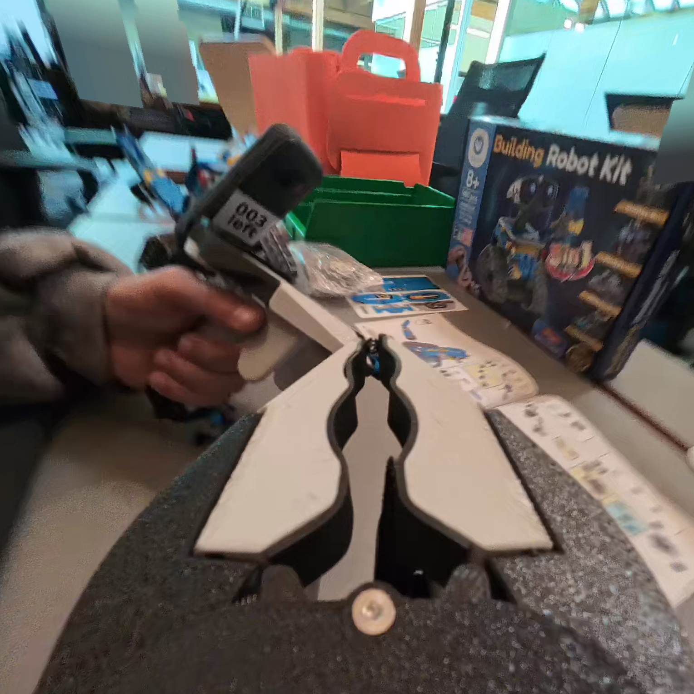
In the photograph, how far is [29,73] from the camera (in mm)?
3829

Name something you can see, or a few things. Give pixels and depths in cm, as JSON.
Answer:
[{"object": "kit box", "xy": [555, 243], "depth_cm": 40.9}]

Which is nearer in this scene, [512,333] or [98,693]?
[98,693]

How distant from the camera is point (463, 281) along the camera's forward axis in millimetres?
590

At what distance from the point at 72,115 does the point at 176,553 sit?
11.928ft

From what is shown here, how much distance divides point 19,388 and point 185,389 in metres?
0.105

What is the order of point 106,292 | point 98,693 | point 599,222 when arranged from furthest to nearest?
point 599,222 > point 106,292 > point 98,693

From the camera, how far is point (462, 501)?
0.220 ft

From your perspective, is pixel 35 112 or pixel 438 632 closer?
pixel 438 632

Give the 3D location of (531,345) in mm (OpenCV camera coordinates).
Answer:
(243, 1, 452)

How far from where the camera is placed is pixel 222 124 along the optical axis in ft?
8.769

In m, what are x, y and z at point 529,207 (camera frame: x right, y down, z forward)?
(0.225, -0.164, 0.439)

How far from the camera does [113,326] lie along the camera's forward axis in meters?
0.250

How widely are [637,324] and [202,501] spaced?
444mm

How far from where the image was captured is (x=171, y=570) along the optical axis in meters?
0.060

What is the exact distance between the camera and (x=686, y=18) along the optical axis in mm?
3202

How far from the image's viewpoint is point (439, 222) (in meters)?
0.617

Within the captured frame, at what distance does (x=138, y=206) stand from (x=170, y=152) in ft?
2.387
